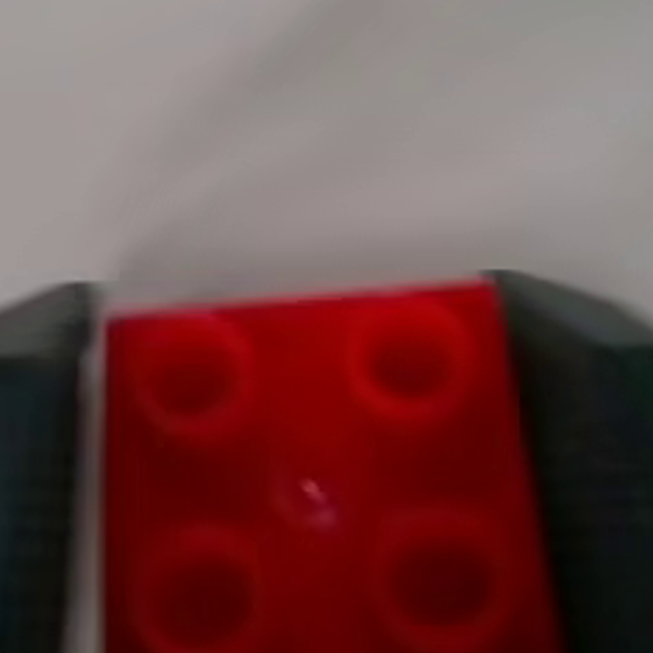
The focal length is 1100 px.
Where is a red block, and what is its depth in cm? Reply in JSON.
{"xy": [323, 546], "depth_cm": 8.1}
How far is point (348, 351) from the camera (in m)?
0.09
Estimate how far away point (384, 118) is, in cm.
11.9
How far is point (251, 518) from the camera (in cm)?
8.0
